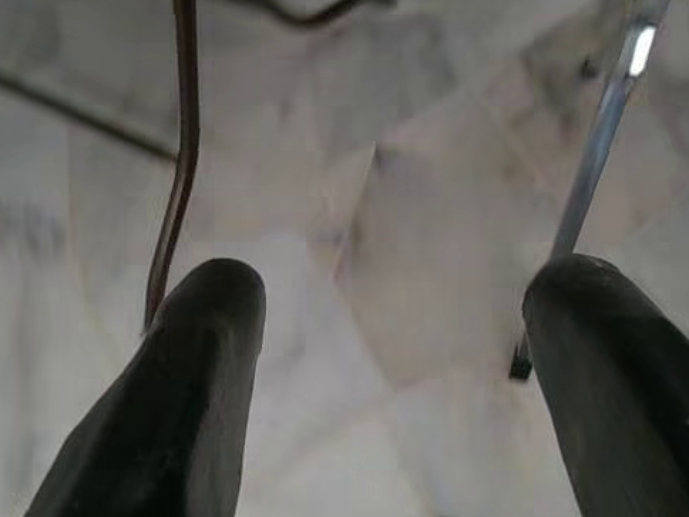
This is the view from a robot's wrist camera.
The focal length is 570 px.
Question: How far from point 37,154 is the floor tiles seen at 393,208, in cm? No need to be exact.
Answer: 52 cm

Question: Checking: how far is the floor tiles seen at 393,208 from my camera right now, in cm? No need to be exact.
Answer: 75 cm

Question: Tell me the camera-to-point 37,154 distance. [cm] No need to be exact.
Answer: 83 cm

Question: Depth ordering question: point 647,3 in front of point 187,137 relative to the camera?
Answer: Yes

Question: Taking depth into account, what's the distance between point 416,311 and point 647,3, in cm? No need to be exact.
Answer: 40 cm

